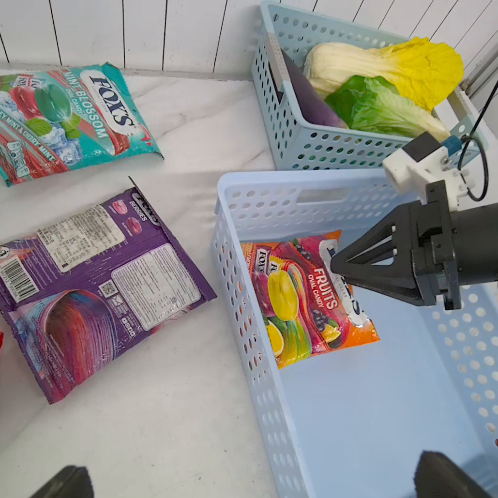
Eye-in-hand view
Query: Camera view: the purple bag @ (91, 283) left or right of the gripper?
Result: left
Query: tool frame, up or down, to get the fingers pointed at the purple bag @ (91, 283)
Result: down
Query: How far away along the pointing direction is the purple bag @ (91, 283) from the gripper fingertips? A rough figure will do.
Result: 18 cm
